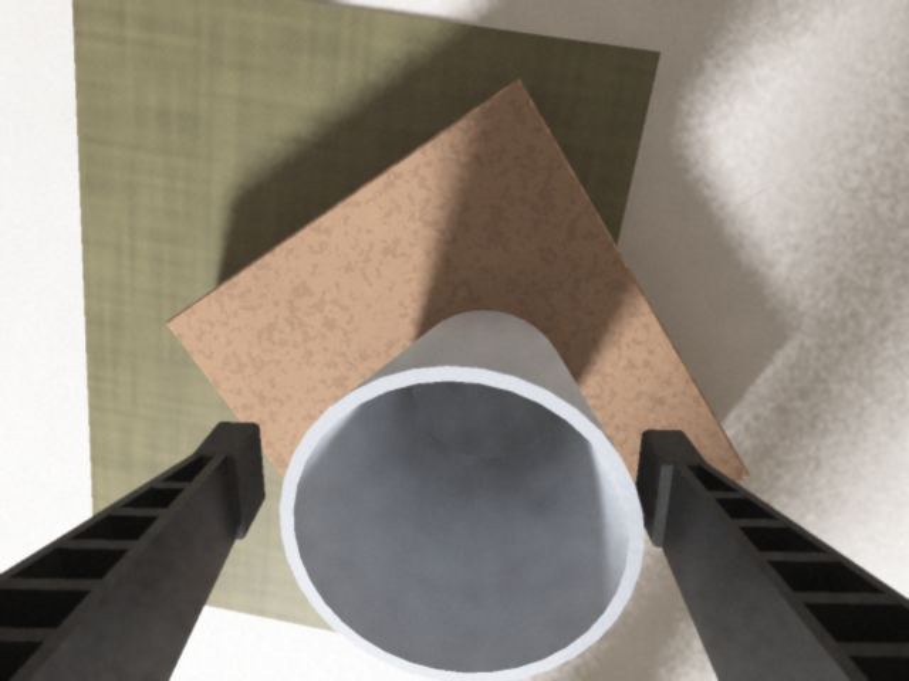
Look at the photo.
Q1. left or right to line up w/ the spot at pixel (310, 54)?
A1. In this image, the spot at pixel (310, 54) sits on the gripper's left.

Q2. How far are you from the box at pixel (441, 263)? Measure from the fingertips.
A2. The straight-line distance between the gripper tips and the box is 78 mm.

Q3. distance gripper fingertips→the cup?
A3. The cup is located 52 mm from the end effector's fingertips.

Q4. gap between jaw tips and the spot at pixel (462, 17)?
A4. From the fingertips, the distance to the spot at pixel (462, 17) comes to 155 mm.

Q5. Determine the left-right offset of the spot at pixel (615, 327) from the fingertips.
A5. Centering the tool tip on the spot at pixel (615, 327) calls for a sideways translation of 52 mm to the right.

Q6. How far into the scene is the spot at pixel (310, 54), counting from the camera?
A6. In camera coordinates, the spot at pixel (310, 54) has a depth of 228 mm.

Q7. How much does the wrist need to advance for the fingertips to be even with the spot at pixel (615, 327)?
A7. In the gripper's forward direction, the gap from the tips to the spot at pixel (615, 327) measures 64 mm.

